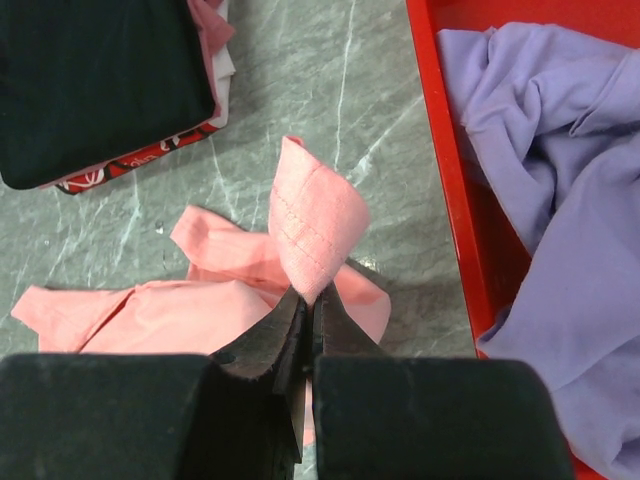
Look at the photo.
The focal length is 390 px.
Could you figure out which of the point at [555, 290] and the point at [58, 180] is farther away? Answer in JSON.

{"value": "point at [58, 180]"}

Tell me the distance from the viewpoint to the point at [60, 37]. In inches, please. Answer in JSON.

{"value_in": 15.1}

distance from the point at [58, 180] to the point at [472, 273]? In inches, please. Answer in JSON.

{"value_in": 16.6}

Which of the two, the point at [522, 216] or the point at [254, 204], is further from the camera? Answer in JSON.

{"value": "point at [254, 204]"}

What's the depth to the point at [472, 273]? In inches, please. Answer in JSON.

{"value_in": 9.5}

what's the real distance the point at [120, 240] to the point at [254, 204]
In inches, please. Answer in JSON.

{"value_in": 6.9}

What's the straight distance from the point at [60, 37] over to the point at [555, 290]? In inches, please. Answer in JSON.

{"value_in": 18.8}

